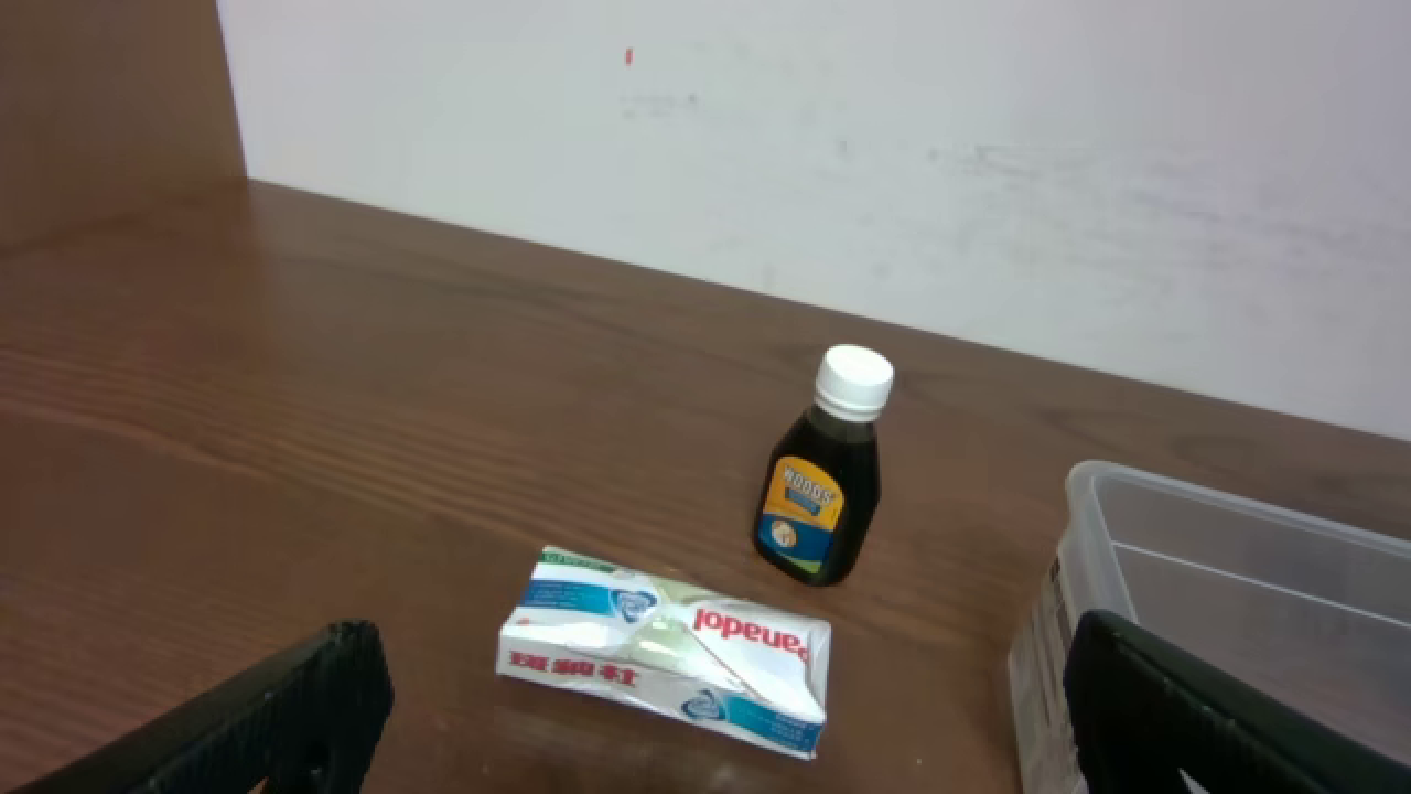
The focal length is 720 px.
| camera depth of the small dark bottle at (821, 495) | 31.4 centimetres |
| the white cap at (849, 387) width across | 3.0 centimetres |
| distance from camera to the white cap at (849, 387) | 29.0 centimetres |
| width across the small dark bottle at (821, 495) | 4.6 centimetres |
